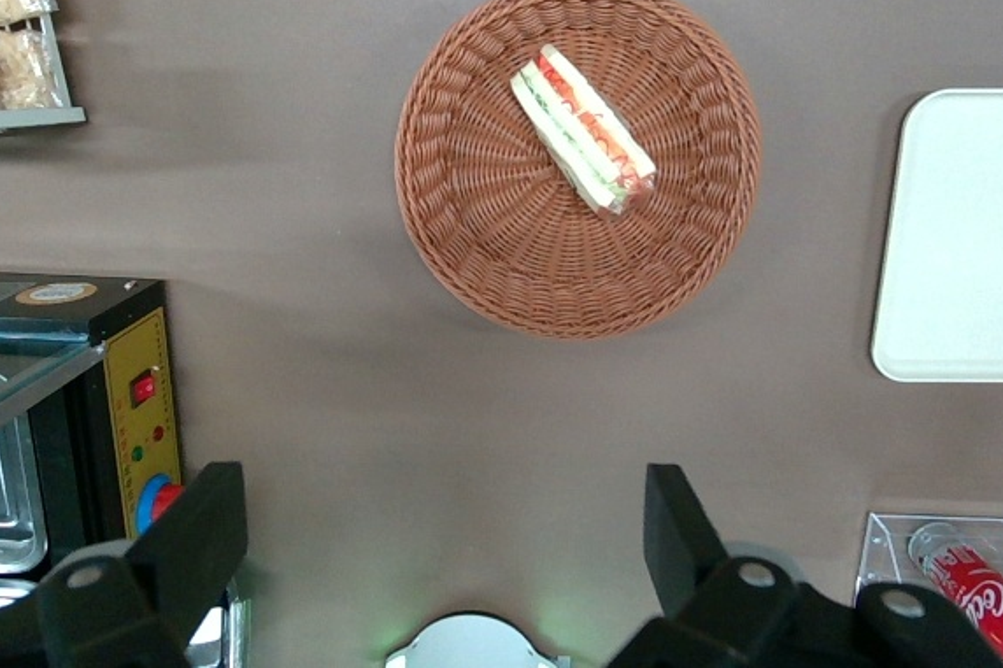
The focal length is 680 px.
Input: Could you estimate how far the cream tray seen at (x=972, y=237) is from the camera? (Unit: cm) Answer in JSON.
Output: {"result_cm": 59.6}
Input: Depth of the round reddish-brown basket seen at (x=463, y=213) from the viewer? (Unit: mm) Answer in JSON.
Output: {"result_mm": 602}
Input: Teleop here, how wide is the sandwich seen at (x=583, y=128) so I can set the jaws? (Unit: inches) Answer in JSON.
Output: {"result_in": 2.1}
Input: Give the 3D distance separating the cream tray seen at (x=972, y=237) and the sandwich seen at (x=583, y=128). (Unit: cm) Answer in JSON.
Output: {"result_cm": 37.8}
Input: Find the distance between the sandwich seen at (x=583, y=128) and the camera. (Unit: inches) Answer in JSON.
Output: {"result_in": 19.5}
